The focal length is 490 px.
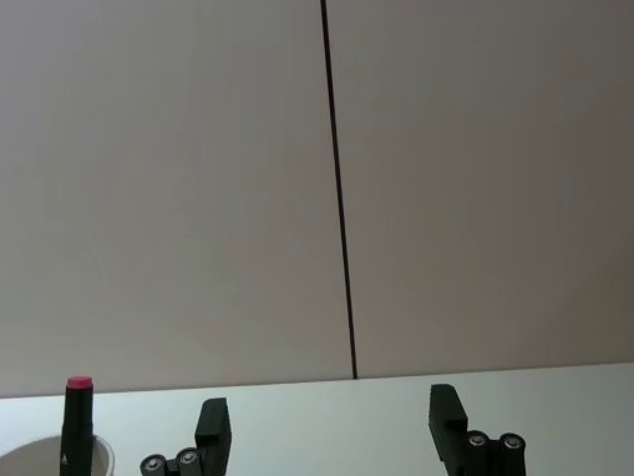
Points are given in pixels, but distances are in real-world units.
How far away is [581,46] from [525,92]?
50mm

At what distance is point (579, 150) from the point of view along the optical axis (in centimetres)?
41.0

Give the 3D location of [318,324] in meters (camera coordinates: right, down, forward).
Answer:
(0.001, 0.087, 0.488)

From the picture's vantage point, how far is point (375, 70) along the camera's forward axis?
40.0 centimetres

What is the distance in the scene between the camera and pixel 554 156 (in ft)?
1.36

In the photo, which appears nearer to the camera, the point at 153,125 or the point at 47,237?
the point at 153,125

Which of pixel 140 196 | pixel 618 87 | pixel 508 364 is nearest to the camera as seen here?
pixel 618 87

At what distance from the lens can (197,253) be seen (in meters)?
0.47

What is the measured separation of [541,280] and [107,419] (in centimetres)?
44.9

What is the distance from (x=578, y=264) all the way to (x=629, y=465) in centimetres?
17.2

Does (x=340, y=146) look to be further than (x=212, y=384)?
No

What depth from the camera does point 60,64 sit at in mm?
413

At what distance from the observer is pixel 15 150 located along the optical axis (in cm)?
44.1

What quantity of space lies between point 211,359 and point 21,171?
25.4 cm

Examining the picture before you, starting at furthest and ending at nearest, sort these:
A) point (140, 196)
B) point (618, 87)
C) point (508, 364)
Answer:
point (508, 364)
point (140, 196)
point (618, 87)

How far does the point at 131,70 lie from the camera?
0.41 m

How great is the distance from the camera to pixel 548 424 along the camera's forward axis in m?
0.43

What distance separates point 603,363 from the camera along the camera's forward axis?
48.5cm

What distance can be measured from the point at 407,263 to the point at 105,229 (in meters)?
0.29

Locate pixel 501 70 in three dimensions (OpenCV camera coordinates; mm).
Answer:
(146, -132, 393)

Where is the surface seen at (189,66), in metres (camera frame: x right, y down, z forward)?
(-0.104, -0.140, 0.408)

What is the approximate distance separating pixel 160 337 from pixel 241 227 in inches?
6.03

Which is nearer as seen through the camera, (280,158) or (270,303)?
(280,158)
